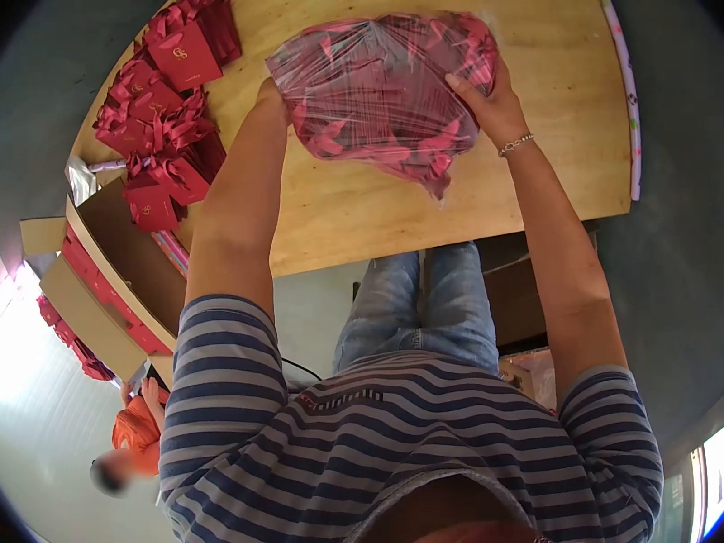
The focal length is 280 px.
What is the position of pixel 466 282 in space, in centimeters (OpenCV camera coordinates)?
(23.7, 2.6, 60.2)

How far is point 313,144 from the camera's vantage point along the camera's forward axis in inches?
13.75

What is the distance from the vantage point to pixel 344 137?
0.33m

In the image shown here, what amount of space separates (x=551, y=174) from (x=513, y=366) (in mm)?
754

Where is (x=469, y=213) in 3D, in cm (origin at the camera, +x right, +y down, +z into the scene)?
(22.7, -12.3, 55.0)

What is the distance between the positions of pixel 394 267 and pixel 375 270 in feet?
0.15

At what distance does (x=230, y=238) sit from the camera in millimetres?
247

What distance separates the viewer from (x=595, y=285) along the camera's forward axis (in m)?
0.22

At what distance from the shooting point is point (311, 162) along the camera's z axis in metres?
0.53

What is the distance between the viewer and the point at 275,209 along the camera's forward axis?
0.31 metres

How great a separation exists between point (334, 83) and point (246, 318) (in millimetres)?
284

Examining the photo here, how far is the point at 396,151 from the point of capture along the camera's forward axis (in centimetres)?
33.5

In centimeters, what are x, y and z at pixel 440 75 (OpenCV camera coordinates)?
(9.1, -23.3, 26.0)

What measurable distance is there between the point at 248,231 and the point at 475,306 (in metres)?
0.48

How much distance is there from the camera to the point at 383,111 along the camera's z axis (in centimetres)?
30.4

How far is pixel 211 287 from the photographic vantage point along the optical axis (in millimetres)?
213
